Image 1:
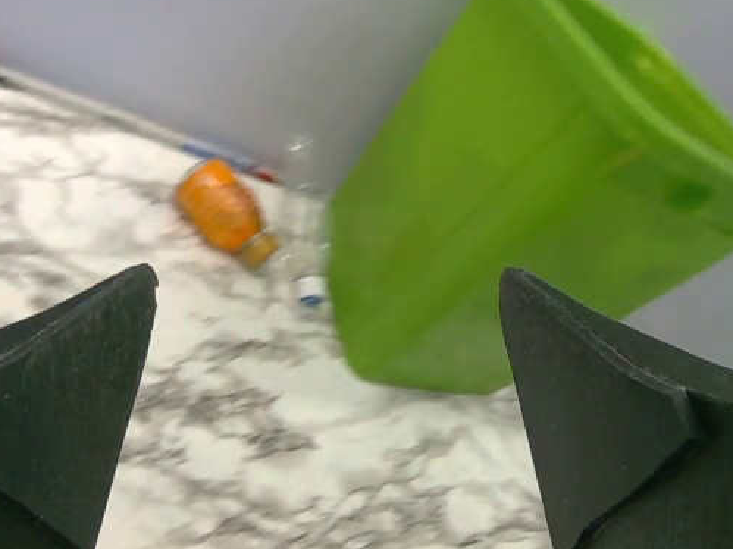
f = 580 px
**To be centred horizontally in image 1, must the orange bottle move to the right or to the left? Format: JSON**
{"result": "right"}

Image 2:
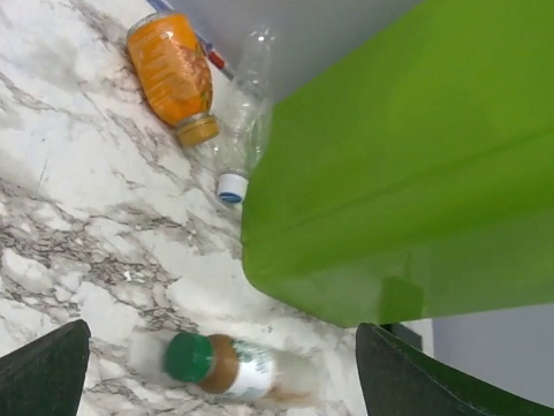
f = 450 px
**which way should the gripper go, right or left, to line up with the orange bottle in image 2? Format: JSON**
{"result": "left"}

